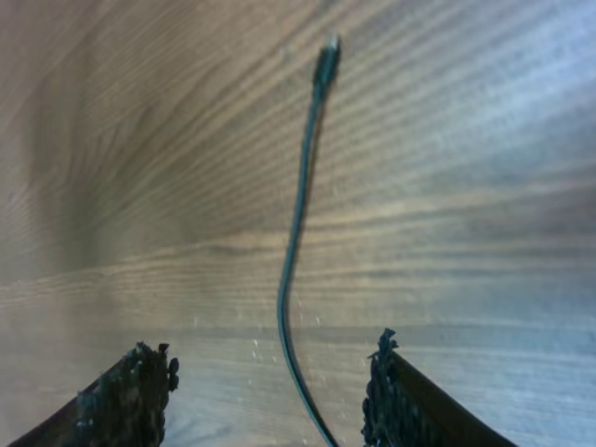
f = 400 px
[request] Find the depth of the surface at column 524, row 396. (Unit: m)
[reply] 0.209 m
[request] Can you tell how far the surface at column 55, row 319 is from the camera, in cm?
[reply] 51.4 cm
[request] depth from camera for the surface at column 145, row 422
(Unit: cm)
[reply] 8.0 cm
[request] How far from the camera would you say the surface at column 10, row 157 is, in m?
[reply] 0.496 m
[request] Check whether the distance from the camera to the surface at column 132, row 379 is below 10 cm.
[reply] yes
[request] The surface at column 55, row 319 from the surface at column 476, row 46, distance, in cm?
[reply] 56.0 cm
